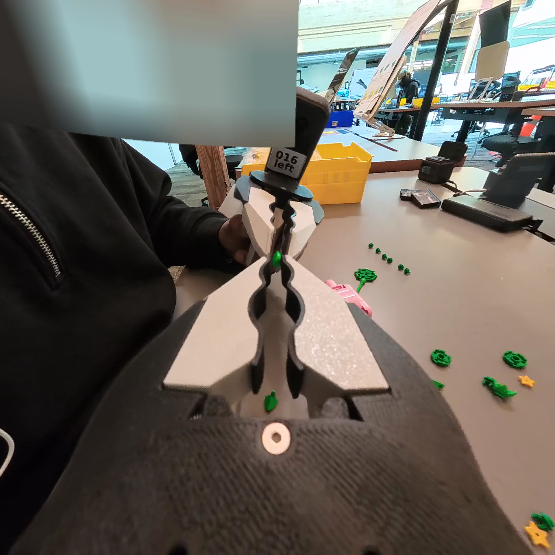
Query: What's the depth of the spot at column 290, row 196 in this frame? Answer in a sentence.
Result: From the viewpoint of this photo, the spot at column 290, row 196 is 240 mm away.
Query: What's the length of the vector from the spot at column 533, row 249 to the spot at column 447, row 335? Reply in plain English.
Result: Straight-line distance, the spot at column 533, row 249 to the spot at column 447, row 335: 260 mm.
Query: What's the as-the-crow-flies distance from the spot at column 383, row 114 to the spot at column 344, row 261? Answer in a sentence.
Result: The spot at column 383, row 114 and the spot at column 344, row 261 are 4838 mm apart.
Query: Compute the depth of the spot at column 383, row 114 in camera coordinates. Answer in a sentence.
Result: The spot at column 383, row 114 is at a depth of 3964 mm.
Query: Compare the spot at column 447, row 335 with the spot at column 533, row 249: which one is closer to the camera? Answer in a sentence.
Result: Of the two, the spot at column 447, row 335 and the spot at column 533, row 249, the one nearest the camera is the spot at column 447, row 335.
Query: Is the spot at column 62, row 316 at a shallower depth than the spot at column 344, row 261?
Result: Yes
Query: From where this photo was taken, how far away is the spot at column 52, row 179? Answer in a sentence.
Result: The camera sees the spot at column 52, row 179 at a depth of 201 mm.
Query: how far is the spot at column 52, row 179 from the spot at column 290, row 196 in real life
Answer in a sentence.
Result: The Euclidean distance from the spot at column 290, row 196 to the spot at column 52, row 179 measures 211 mm.
